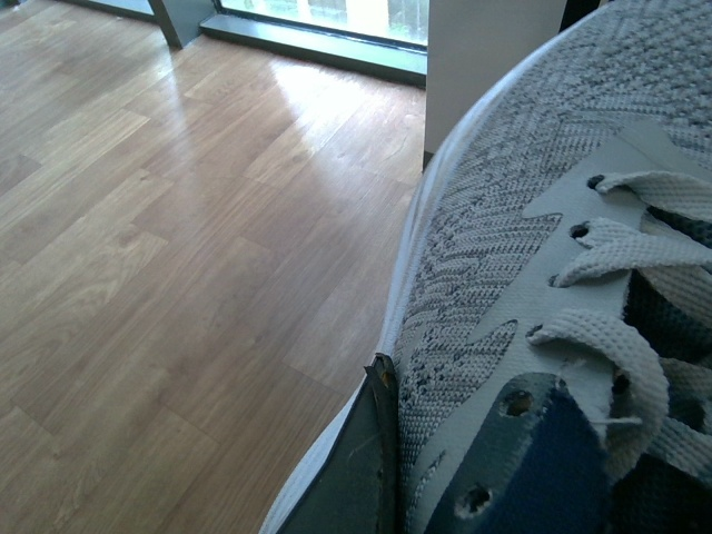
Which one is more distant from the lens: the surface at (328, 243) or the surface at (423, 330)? the surface at (328, 243)
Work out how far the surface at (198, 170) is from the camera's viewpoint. 105.6 cm
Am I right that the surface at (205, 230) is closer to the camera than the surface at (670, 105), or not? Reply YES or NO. NO
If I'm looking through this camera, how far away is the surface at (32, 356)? 78.8 cm
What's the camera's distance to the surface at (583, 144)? 10.4 cm
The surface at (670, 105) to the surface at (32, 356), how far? 96.5 cm
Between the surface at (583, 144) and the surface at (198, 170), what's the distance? 106.6 cm
